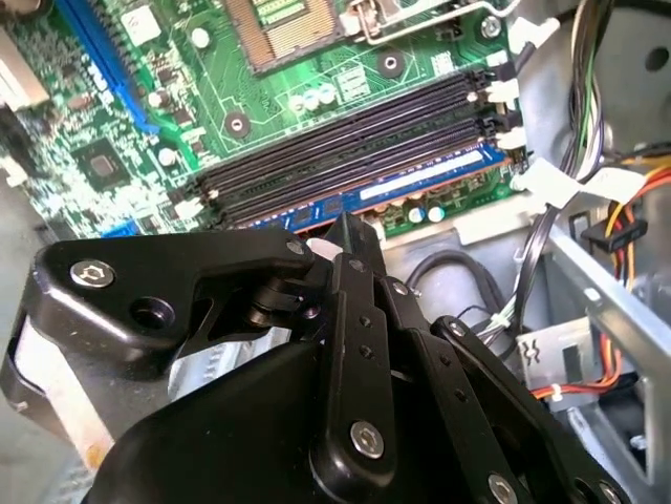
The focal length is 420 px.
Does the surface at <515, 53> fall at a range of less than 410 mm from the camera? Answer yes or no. yes
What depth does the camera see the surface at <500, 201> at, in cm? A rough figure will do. Somewhere near 22 cm.
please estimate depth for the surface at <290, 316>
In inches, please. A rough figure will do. The surface at <290, 316> sits about 4 in away.
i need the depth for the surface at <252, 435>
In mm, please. Roughly 63 mm from the viewpoint.
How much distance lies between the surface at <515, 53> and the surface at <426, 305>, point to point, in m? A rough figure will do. 0.14 m
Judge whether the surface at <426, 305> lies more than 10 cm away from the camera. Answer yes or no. yes
